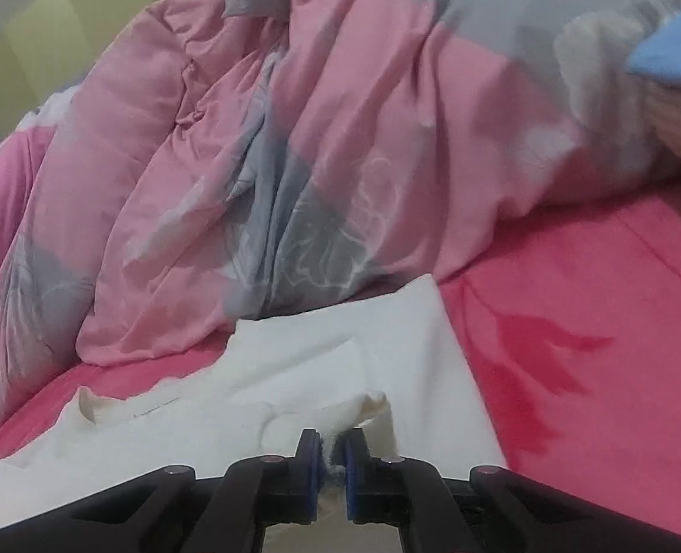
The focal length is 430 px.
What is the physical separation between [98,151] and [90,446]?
33.4cm

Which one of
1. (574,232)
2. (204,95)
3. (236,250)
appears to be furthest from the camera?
(204,95)

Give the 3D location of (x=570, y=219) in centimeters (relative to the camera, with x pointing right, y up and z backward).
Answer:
(17.6, 4.8, -30.5)

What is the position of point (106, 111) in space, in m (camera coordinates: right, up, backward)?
(-0.275, 0.206, -0.449)

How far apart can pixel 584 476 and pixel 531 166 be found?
0.700 ft

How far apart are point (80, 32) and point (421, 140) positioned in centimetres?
203.0

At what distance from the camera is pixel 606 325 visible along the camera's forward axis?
21.9 centimetres

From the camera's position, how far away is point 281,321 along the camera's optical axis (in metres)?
0.318

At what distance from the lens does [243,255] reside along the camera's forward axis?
33.8 centimetres

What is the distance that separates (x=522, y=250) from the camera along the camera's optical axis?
0.985 ft

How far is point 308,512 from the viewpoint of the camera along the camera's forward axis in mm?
79

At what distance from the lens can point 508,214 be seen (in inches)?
11.85

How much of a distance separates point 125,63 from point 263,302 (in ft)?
1.215

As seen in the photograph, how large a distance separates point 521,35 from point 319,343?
27.1cm

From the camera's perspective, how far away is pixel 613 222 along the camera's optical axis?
0.285 metres

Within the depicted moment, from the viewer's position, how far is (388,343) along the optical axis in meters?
0.251

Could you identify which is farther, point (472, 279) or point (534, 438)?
point (472, 279)

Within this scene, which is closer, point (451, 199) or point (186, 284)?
point (451, 199)

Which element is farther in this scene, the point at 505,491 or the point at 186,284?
the point at 186,284

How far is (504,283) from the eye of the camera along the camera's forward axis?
283 mm

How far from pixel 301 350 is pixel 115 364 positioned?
24.4cm

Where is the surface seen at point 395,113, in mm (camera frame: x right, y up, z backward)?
(38, 114, -291)

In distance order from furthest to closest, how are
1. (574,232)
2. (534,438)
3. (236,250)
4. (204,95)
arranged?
1. (204,95)
2. (236,250)
3. (574,232)
4. (534,438)
